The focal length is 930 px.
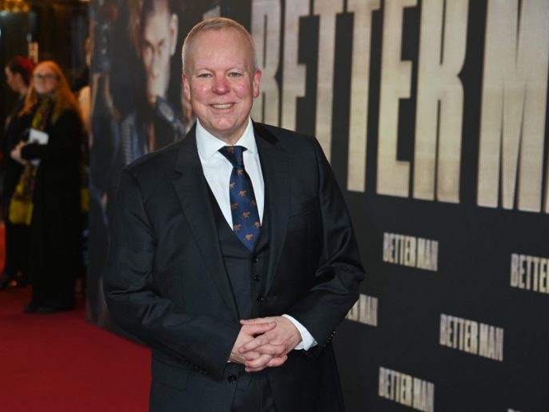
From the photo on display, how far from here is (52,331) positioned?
6.14 meters

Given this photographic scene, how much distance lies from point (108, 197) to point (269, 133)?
3.95 m

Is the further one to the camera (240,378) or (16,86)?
(16,86)

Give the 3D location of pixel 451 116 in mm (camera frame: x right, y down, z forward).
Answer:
(677, -341, 3548)

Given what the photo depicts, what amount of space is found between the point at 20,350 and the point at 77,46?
24.6 ft

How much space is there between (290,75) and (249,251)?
2.39 meters

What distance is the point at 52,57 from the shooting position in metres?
12.4

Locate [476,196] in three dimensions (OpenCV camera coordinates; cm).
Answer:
(76, -4, 349)

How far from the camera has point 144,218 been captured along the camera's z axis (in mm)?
2075

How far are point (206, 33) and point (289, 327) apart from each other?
0.67m

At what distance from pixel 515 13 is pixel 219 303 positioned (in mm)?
1786

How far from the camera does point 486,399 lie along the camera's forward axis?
11.5ft

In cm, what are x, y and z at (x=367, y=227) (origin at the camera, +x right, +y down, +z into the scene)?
(40, 9, 399)

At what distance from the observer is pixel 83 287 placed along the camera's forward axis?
7290 millimetres

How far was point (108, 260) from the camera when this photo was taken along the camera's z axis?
2.14 meters

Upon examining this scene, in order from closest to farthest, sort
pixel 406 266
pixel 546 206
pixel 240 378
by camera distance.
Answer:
pixel 240 378, pixel 546 206, pixel 406 266

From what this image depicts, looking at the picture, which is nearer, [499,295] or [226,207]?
[226,207]

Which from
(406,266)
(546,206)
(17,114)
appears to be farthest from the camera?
(17,114)

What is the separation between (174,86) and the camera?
17.5ft

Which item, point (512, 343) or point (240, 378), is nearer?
point (240, 378)

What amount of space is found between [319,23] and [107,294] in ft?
7.80

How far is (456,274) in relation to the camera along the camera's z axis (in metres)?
3.61

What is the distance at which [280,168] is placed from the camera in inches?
85.7
